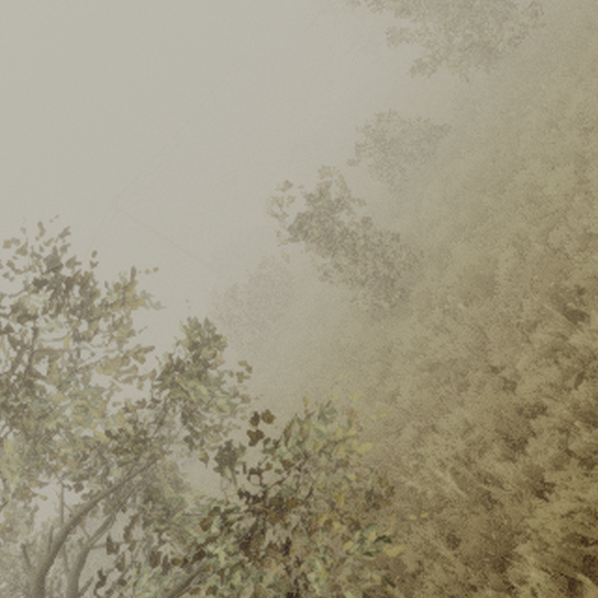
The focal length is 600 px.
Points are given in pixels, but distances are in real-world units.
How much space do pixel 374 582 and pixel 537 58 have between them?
11.3 metres

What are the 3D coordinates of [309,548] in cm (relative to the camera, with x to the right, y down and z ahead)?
(8, 229, 525)

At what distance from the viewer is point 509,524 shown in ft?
18.4

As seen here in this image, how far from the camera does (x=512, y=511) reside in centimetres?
536

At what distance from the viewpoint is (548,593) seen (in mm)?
4673

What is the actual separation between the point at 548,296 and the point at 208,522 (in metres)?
4.37

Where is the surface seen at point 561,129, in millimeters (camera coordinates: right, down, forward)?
(4120, -2607, 10186)

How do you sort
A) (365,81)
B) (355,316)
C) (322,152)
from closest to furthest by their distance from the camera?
(355,316) → (322,152) → (365,81)

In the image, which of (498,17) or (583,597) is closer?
(583,597)

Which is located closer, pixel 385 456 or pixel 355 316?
pixel 385 456

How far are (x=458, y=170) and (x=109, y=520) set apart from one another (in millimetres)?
9299

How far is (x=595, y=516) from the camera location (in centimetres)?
502

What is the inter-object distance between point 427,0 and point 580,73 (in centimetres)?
346

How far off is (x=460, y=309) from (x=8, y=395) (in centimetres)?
663

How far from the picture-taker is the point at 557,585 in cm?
474

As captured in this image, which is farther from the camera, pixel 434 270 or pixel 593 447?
pixel 434 270

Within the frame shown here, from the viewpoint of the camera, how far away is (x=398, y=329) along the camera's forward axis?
9939 mm

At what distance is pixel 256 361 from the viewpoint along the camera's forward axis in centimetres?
2152

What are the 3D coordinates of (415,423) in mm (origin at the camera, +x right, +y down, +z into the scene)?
(1455, 1610, 7576)

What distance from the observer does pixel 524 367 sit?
6.82 m

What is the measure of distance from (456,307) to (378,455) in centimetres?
281

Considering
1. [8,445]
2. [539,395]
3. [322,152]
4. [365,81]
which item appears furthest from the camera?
[365,81]
